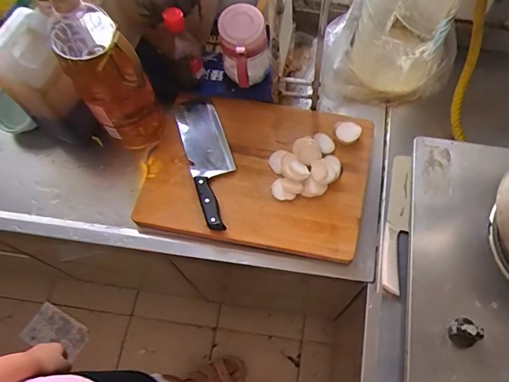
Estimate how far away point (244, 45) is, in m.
0.682
